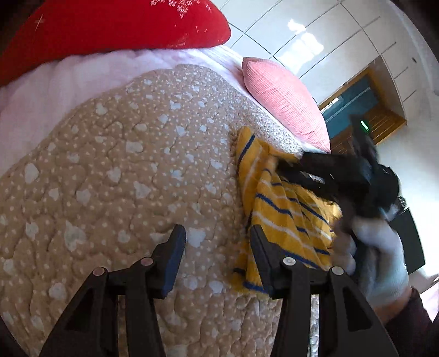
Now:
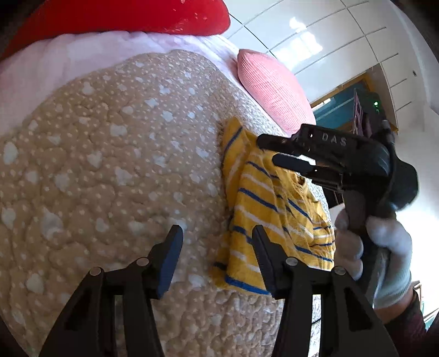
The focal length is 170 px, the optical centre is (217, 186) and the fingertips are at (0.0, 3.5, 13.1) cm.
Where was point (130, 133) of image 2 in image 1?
[145, 148]
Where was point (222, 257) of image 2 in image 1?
[241, 264]
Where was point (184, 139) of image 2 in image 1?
[198, 152]
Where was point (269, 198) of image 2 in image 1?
[283, 205]
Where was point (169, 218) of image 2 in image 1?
[189, 228]
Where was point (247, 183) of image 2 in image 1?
[263, 189]
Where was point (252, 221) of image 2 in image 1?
[269, 226]
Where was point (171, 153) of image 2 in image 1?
[186, 166]
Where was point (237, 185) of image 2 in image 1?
[253, 192]
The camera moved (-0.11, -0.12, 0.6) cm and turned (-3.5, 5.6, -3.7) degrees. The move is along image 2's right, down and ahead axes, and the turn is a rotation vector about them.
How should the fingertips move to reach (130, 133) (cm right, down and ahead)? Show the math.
Match in image 1: (145, 148)
Lens distortion: too large to triangulate
Estimated depth ≈ 13.1 cm
Right of the camera ≈ -7.7 cm
Down from the camera ≈ -4.7 cm
From the fingertips = (right, down, depth) − fingertips = (-7.7, -4.7, 13.1) − (0.0, 3.5, 13.1) = (-7.7, -8.2, 0.0) cm
Would the fingertips close on that exact spot? no
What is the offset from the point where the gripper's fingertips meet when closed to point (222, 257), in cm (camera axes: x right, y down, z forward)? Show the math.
Match in image 1: (241, 264)
Lens distortion: small
Corrected for the turn = (241, 264) rotated by (3.5, -5.6, 3.7) degrees = (219, 252)
Parallax in y = 252 − 257 = -5 px, too small to triangulate
Estimated depth ≈ 15.1 cm
Right of the camera ≈ 0.4 cm
Down from the camera ≈ 6.8 cm
From the fingertips = (right, down, depth) − fingertips = (0.4, 6.8, 15.1) − (0.0, 3.5, 13.1) = (0.4, 3.3, 2.0) cm
Would the fingertips close on that exact spot? no
